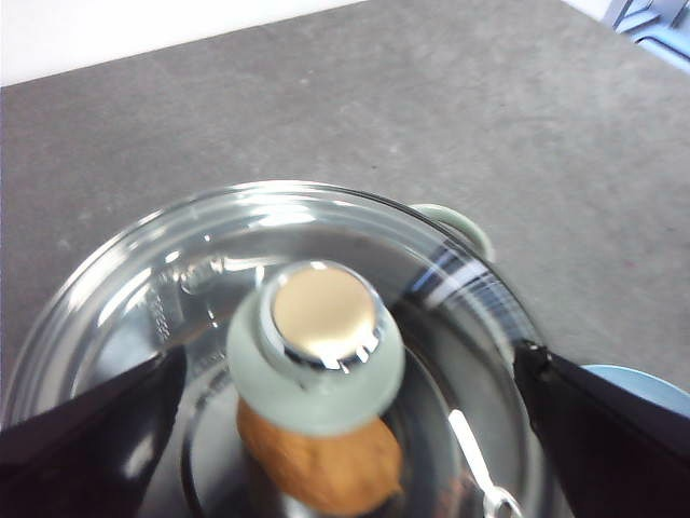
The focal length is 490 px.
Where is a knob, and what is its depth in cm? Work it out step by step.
Location: (316, 331)
Edge pixels: (275, 274), (352, 429)
Apparent size = √((352 - 275)² + (429 - 274)²) = 173 px
Physical size ≈ 6.5 cm
Depth = focal length · physical size / apparent size = 490 · 6.5 / 173 = 18.4 cm
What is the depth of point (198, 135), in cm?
50.8
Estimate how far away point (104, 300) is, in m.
0.238
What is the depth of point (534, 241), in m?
0.488
